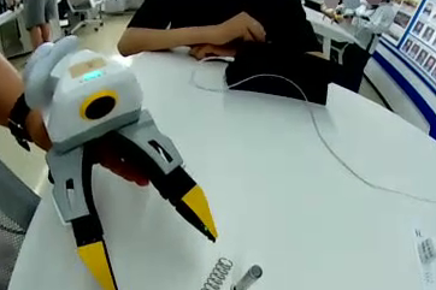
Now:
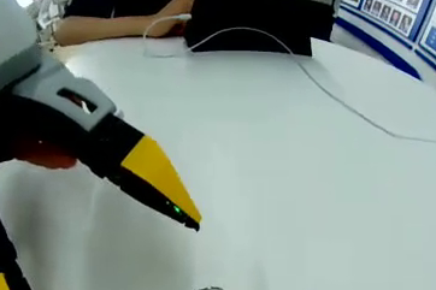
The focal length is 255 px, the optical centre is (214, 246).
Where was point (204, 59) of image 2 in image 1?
[237, 97]
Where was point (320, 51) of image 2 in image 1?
[334, 99]
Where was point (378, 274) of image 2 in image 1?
[318, 278]
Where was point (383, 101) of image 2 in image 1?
[374, 154]
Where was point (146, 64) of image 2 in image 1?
[192, 93]
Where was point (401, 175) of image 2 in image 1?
[362, 216]
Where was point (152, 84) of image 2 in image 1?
[194, 115]
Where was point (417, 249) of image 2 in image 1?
[355, 270]
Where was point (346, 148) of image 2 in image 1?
[322, 191]
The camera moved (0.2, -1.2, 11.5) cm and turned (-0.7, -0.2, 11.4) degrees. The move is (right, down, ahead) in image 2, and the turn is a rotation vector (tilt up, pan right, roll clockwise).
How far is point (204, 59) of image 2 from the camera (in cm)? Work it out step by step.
Match in image 1: (237, 97)
Lens distortion: too large to triangulate
Estimated depth ≈ 29.5 cm
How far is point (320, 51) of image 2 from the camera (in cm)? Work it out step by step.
Match in image 1: (334, 99)
Lens distortion: too large to triangulate
Estimated depth ≈ 38.2 cm
